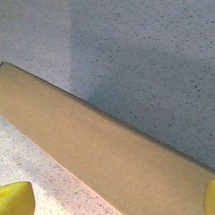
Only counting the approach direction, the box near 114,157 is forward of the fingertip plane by 64 millimeters.
